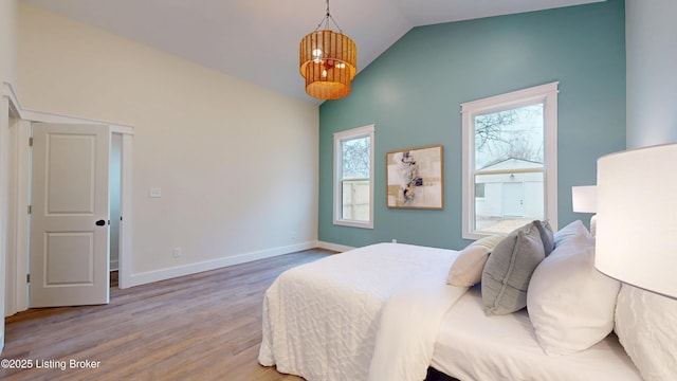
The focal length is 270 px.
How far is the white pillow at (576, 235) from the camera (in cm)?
160.3
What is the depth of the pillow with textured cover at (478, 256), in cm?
145.0
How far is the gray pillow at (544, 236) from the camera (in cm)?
146.8
